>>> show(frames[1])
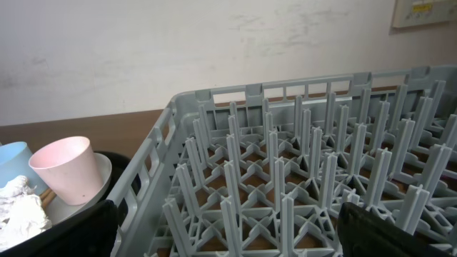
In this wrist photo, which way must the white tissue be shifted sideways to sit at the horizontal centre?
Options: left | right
right

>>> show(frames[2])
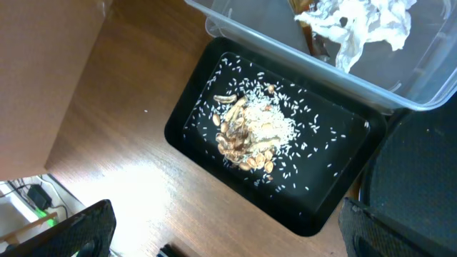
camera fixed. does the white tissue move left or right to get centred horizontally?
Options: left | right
left

